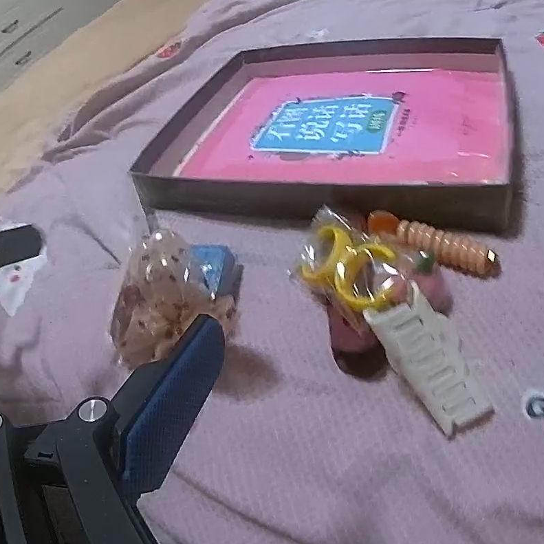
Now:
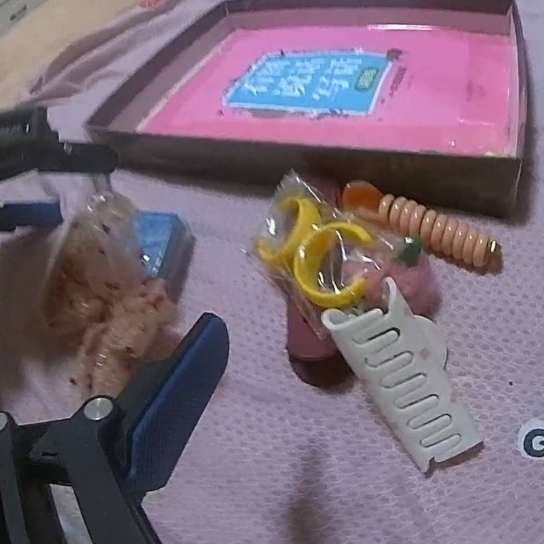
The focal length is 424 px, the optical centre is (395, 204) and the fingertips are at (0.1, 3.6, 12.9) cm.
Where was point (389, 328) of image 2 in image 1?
[415, 317]
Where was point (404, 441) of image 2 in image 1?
[430, 409]
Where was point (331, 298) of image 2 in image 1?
[366, 303]
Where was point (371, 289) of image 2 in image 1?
[397, 294]
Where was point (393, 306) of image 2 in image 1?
[416, 303]
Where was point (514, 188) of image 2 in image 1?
[506, 208]
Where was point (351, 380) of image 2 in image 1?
[385, 370]
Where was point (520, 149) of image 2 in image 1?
[510, 175]
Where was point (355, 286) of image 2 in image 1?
[385, 292]
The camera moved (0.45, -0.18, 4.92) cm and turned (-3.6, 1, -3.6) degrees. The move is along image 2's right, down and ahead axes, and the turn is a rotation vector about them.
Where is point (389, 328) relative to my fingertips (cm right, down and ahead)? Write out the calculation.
Same point in image 1: (415, 317)
Lens distortion: small
Corrected for the turn = (415, 317) rotated by (3.6, -1, 3.6) degrees = (401, 290)
Disparity in y = 290 - 328 = -38 px
Pixels from centre = 290 - 204 = 86 px
Depth = (focal length * move down - pixels from centre * move ahead) / disparity = (424 * (-0.18) - 86 * 4.92) / (-38) = (-76.32 - 423.12) / (-38) = -499.44 / (-38) = 13.1 cm
Right of the camera ≈ -0.2 cm
Down from the camera ≈ 4.0 cm
Offset = (right, down, depth) - fingertips = (-0.2, 4.0, 13.1) - (0.1, 3.6, 12.9) = (-0.3, 0.4, 0.2) cm
If I closed now, would that point be between the fingertips? yes
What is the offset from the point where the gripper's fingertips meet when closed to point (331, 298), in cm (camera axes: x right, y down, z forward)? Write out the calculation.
Same point in image 1: (366, 303)
Lens distortion: small
Corrected for the turn = (366, 303) rotated by (3.6, -1, 3.6) degrees = (354, 273)
Disparity in y = 273 - 298 = -25 px
Pixels from centre = 273 - 204 = 69 px
Depth = (focal length * move down - pixels from centre * move ahead) / disparity = (424 * (-0.18) - 69 * 4.92) / (-25) = (-76.32 - 339.48) / (-25) = -415.8 / (-25) = 16.6 cm
Right of the camera ≈ -2.6 cm
Down from the camera ≈ 3.8 cm
Offset = (right, down, depth) - fingertips = (-2.6, 3.8, 16.6) - (0.1, 3.6, 12.9) = (-2.7, 0.2, 3.7) cm
If I closed now, would that point be between the fingertips? no
